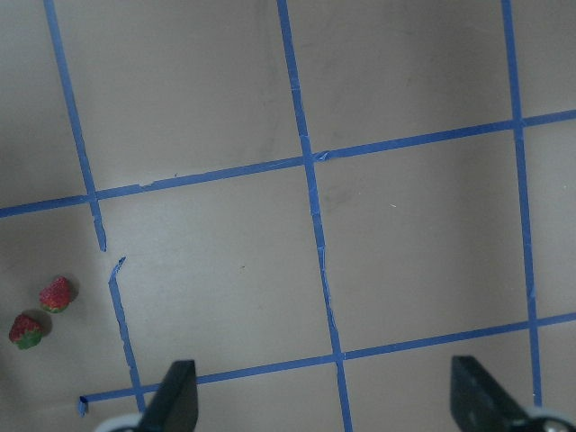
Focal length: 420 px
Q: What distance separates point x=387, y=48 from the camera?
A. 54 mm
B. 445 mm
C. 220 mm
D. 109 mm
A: B. 445 mm
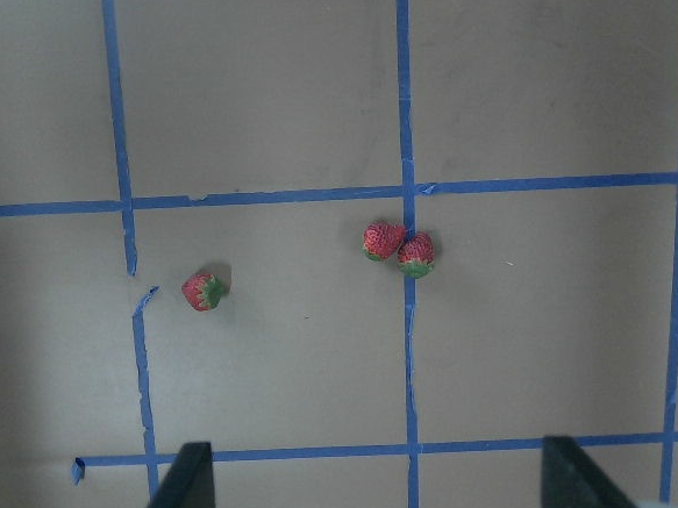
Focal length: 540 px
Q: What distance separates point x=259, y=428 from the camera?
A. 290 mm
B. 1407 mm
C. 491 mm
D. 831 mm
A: C. 491 mm
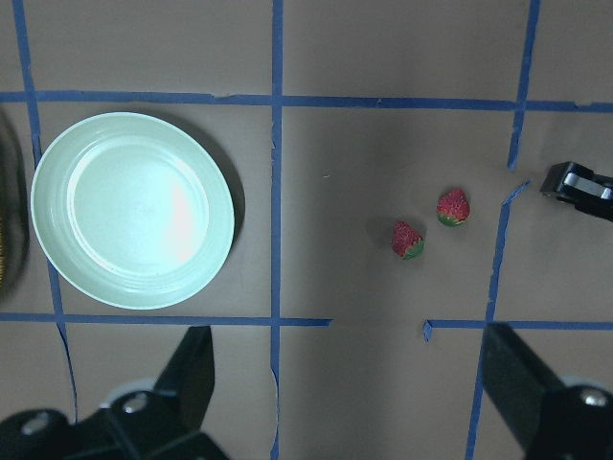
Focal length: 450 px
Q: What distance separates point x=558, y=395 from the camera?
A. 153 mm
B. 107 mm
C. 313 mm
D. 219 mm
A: B. 107 mm
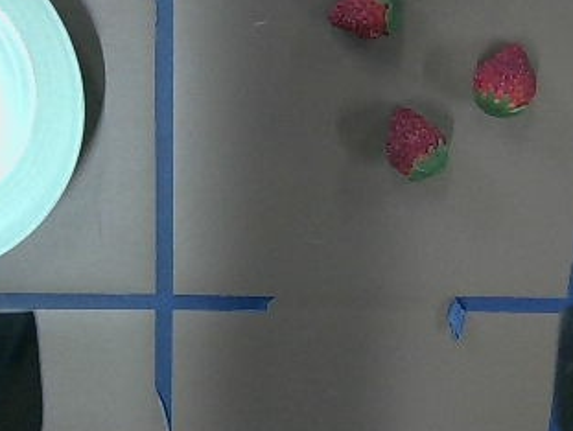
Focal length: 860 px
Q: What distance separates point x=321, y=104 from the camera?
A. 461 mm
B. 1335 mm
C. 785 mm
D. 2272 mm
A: A. 461 mm
